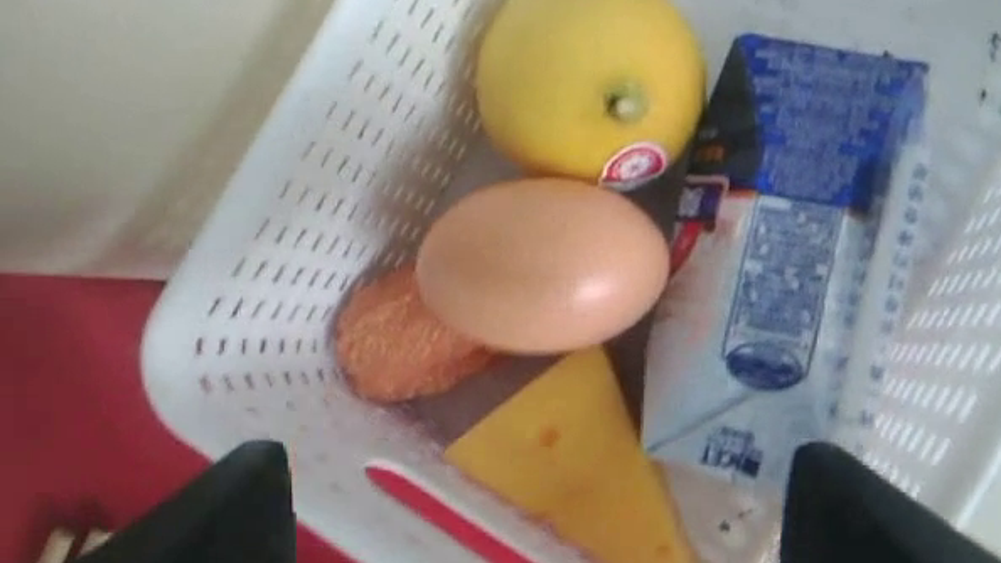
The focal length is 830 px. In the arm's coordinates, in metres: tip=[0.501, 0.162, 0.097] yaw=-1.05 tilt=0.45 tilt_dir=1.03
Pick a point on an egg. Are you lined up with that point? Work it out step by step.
Egg: pixel (543, 263)
Spot straight below the gripper: (611, 422)
Gap right in the image ≈ -0.013 m
Gap up in the image ≈ 0.037 m
Image right, in the arm's axes = (cos(yaw), sin(yaw)) = (cos(-1.05), sin(-1.05)) = (0.498, -0.867)
Image up, in the arm's axes = (-sin(yaw), cos(yaw)) = (0.867, 0.498)
Move = gap right × image right + gap up × image up = -0.013 × (0.498, -0.867) + 0.037 × (0.867, 0.498) = (0.026, 0.030) m
Goal = tip + move = (0.501, 0.162) + (0.026, 0.030) = (0.527, 0.192) m
Length of the move = √(0.026² + 0.030²) = 0.040 m
Lined up (within 0.02 m)? 0.040 ≥ 0.02, so no
